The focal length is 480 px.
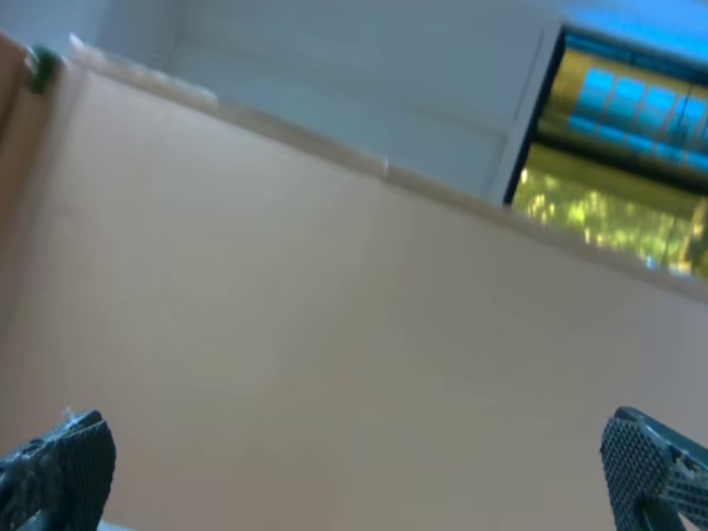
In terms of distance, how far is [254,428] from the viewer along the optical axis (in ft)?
2.357

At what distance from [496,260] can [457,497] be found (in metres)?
0.357

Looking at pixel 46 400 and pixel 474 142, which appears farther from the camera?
pixel 474 142

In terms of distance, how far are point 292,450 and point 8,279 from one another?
500mm

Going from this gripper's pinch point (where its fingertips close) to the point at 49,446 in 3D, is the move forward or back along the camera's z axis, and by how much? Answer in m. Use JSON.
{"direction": "back", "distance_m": 0.019}

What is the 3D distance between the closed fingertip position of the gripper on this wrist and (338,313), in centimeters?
62.5

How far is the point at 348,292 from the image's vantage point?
720 mm

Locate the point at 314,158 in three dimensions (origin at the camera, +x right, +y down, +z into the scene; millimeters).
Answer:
(-59, -163, 731)

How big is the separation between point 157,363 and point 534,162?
6.772 feet

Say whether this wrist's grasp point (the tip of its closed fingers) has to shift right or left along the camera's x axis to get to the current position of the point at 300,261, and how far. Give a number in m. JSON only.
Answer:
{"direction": "left", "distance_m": 0.081}

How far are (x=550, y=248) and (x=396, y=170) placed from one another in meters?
0.261

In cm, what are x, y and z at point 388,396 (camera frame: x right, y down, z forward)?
(5.2, 19.4, 71.2)

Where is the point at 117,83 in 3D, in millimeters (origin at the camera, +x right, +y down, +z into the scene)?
(-364, -281, 739)

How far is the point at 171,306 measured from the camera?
72.8 centimetres

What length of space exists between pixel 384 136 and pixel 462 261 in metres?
1.813

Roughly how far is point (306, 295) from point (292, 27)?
84.93 inches

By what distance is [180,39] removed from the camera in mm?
2503

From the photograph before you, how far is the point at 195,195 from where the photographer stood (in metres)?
0.733

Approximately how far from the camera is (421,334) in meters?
0.713

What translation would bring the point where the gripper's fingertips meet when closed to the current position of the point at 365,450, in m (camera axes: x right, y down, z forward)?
(0.016, 0.242, 0.616)

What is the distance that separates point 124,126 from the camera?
2.424 feet

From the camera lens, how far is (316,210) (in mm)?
727

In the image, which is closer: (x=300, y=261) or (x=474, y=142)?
(x=300, y=261)

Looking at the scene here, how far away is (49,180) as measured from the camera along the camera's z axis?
2.411 ft

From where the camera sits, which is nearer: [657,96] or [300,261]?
[300,261]
